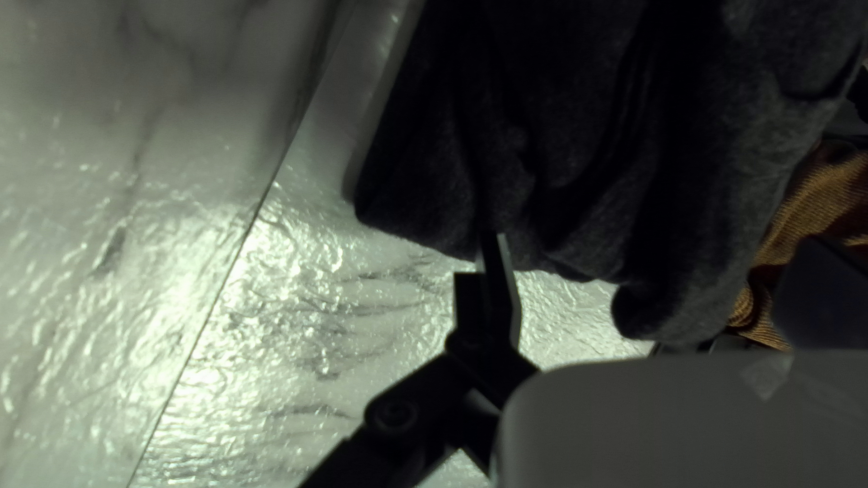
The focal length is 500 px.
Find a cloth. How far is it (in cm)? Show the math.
Pixel: (601, 124)
Opposite edges: (417, 26), (785, 186)
Apparent size = √((785 - 417)² + (186 - 26)²) = 401 px
Real size ≈ 11.2 cm
Distance = focal length · real size / apparent size = 500 · 11.2 / 401 = 14.0 cm
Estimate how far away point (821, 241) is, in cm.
13.7
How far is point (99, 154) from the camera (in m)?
0.111
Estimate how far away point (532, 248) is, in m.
0.156
